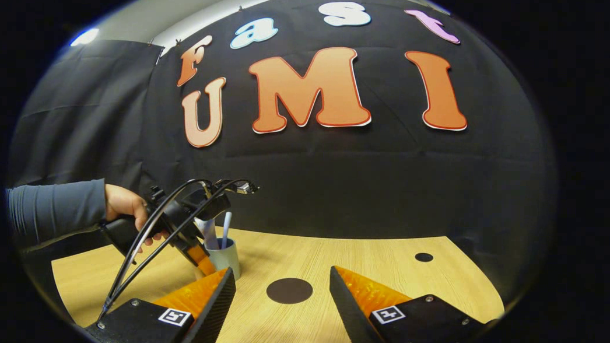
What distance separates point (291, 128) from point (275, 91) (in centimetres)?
14.8

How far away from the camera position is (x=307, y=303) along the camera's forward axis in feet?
0.815

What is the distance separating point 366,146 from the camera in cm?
48.6

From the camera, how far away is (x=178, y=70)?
2.202 ft

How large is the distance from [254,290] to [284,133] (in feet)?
1.541

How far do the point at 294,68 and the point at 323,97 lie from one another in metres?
0.149

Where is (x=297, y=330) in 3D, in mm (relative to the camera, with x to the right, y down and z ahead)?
(1, 258, 177)

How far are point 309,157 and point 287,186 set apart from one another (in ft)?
0.416

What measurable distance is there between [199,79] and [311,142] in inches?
23.73

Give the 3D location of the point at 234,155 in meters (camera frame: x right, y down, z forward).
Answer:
(-0.240, -0.067, 0.616)

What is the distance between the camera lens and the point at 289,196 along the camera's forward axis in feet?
1.904

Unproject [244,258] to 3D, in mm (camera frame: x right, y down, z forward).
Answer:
(-152, 255, 418)

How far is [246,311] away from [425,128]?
616 millimetres

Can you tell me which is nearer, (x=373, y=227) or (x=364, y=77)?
(x=364, y=77)

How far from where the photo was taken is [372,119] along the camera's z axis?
0.467 meters

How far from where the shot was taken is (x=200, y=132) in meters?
0.654

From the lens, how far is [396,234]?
494mm

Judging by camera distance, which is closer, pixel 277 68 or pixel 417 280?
pixel 417 280

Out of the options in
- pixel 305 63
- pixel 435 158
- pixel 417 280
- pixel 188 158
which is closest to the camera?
pixel 417 280

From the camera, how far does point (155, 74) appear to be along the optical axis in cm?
66.6

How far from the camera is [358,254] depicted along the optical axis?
1.413ft

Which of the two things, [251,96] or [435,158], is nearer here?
[435,158]

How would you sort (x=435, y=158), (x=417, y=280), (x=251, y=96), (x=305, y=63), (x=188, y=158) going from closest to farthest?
(x=417, y=280), (x=435, y=158), (x=305, y=63), (x=251, y=96), (x=188, y=158)
